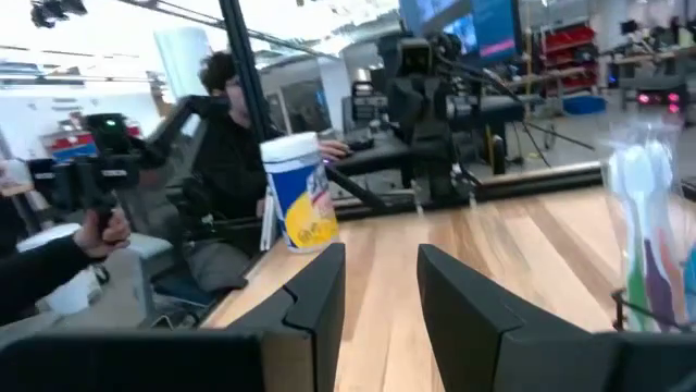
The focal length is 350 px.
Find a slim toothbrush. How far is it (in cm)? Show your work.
Location: (638, 179)
Endpoints: (634, 146), (659, 316)
Apparent size = √((659 - 634)² + (316 - 146)²) = 172 px
True size ≈ 10.5 cm
Depth = focal length · true size / apparent size = 350 · 10.5 / 172 = 21.4 cm
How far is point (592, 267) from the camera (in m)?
0.434
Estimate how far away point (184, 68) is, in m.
4.325
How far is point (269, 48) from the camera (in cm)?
518.2
